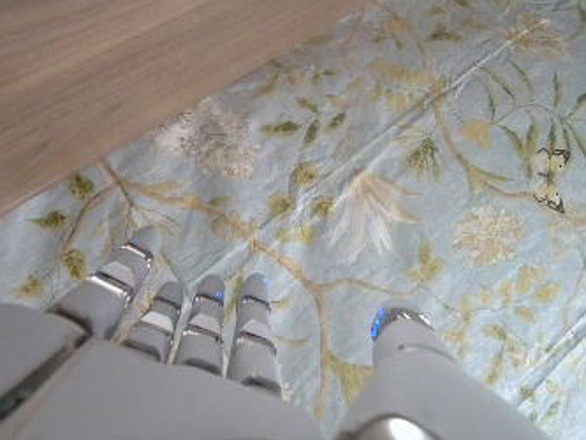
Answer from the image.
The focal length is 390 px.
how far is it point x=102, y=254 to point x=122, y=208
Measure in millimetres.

My estimate is 54 mm.

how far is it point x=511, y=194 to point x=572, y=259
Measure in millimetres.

My estimate is 111 mm.

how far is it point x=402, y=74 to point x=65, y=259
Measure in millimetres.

My estimate is 490 mm.

